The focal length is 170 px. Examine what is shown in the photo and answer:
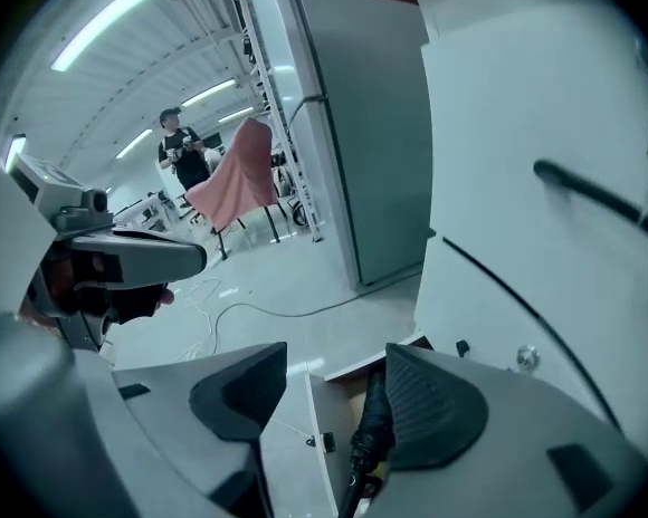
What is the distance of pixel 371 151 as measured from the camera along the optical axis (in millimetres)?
414

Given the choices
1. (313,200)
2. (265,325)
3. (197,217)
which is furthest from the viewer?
(197,217)

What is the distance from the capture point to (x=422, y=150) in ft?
1.445

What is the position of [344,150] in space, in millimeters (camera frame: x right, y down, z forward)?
(52, -287, 398)

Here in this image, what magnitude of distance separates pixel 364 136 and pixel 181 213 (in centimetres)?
600.8

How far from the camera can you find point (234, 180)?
100.0 cm

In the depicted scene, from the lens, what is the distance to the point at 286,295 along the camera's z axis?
814 millimetres

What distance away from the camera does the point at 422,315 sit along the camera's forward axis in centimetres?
24.5

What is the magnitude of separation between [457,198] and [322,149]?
0.363 metres

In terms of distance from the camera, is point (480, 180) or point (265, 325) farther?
point (265, 325)

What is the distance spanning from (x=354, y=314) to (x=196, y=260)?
23.95 inches

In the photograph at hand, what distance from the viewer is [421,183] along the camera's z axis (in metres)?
0.509

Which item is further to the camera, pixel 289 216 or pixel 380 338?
pixel 289 216

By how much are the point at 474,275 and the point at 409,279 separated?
2.053 ft

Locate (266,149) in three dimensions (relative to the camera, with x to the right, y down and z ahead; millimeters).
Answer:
(-416, -785, 1057)

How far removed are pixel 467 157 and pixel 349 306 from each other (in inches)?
25.28

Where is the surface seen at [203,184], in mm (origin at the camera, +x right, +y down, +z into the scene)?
(-817, -504, 964)

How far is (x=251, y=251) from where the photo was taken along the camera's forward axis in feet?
4.153

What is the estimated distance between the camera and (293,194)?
2380 millimetres

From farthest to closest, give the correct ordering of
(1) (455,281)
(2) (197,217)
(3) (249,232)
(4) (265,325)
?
(2) (197,217) > (3) (249,232) > (4) (265,325) > (1) (455,281)

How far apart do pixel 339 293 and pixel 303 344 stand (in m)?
0.268

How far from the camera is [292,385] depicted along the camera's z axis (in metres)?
0.479

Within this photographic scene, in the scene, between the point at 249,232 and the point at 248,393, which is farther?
the point at 249,232
